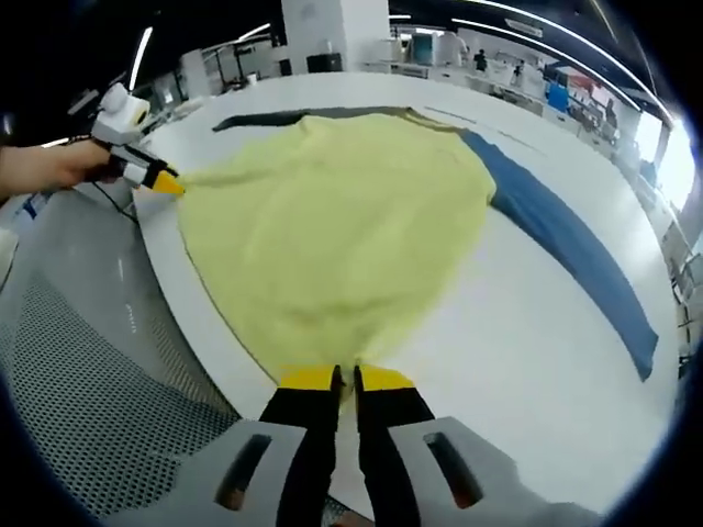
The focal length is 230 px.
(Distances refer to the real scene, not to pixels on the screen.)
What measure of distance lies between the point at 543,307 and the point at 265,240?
22.9 cm

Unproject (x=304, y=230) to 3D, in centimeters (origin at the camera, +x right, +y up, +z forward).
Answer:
(-3.4, 2.8, 18.8)

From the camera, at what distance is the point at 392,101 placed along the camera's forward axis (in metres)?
0.45

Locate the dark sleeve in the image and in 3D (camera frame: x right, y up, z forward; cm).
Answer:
[298,113], at (-9.8, 30.6, 39.3)

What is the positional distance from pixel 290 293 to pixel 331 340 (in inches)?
1.73

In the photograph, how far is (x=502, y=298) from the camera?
13.7 centimetres

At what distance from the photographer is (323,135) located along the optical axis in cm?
31.0

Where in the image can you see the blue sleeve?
(571, 246)

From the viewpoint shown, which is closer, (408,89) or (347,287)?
(347,287)

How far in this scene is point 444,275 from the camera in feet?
0.49

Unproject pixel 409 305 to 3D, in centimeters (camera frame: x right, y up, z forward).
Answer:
(3.8, -2.5, 13.8)

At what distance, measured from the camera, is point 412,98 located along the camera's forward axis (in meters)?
0.48

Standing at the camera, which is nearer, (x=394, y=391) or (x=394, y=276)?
(x=394, y=391)

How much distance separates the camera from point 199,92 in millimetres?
4914

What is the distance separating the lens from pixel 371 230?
0.595 ft

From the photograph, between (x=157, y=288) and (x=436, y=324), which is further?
(x=157, y=288)

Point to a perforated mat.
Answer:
(88, 384)

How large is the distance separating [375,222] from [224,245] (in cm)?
13.3

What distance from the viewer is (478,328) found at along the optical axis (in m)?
0.13

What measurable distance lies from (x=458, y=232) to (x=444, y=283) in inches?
2.08
